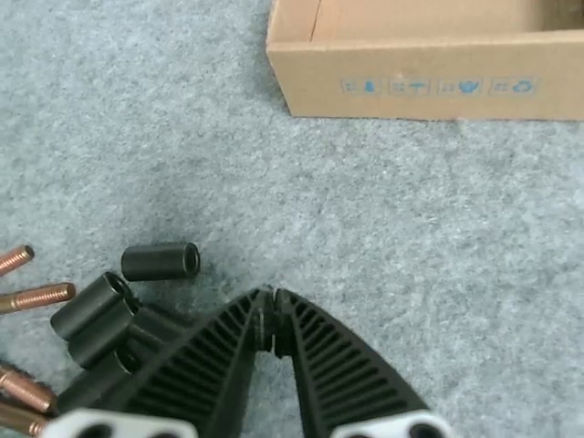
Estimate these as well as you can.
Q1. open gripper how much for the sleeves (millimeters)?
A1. 17mm

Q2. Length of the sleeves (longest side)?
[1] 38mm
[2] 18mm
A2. 1

